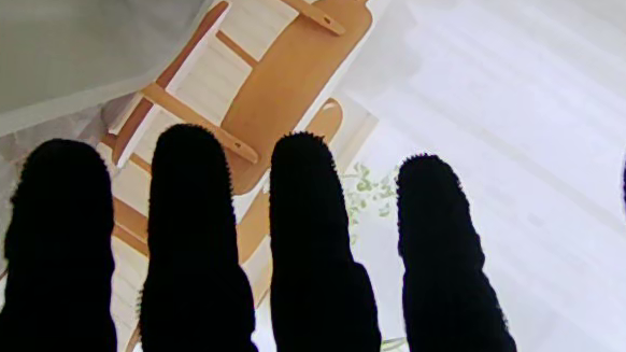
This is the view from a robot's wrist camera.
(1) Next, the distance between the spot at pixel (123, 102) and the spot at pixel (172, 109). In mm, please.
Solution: 37 millimetres
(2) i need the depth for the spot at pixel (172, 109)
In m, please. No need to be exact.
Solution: 0.47 metres
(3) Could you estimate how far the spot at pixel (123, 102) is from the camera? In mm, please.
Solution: 464 millimetres
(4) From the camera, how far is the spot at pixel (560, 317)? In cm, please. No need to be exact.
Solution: 40 centimetres
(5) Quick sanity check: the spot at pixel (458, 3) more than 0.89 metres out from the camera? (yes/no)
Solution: No
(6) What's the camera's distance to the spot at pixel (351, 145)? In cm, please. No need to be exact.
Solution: 43 centimetres
